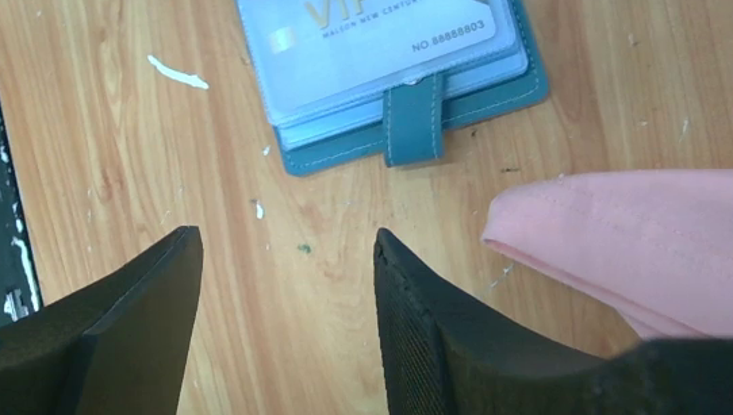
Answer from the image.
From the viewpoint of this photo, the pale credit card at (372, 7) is 20.5 cm away.
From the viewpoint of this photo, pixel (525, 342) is 8.1 cm away.
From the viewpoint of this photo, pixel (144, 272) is 10.7 cm away.
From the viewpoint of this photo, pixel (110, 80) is 25.8 cm away.
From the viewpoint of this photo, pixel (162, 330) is 10.8 cm away.
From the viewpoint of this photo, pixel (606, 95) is 20.3 cm away.
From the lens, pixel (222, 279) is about 25.8 cm away.
